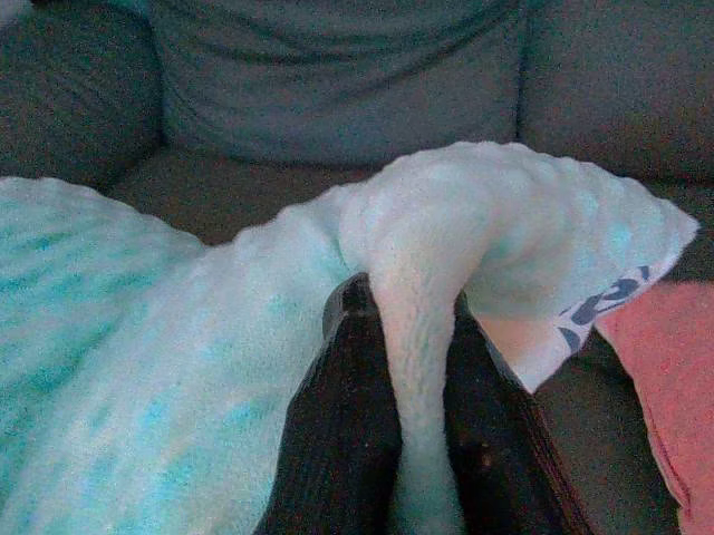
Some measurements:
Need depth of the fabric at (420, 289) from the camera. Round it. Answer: 7 cm
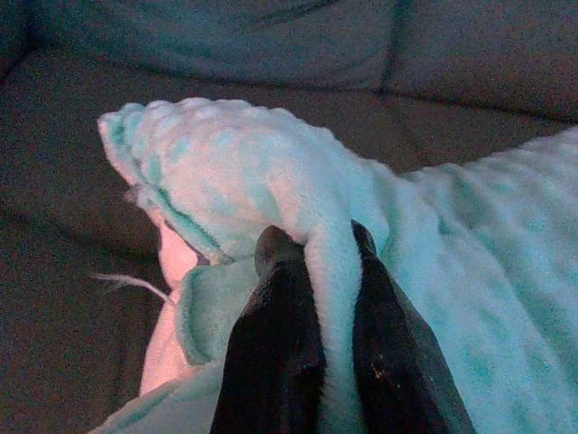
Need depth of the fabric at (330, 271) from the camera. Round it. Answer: 7 cm
